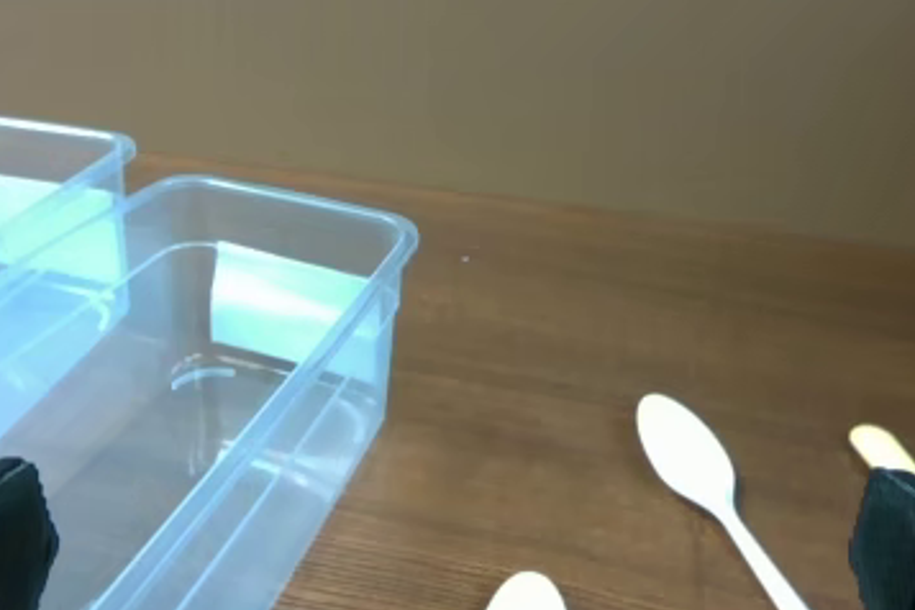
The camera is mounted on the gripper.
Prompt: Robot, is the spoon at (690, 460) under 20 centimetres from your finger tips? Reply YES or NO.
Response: NO.

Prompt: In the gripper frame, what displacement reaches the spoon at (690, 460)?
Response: Right by 10.5 centimetres, down by 18.8 centimetres, forward by 21.7 centimetres.

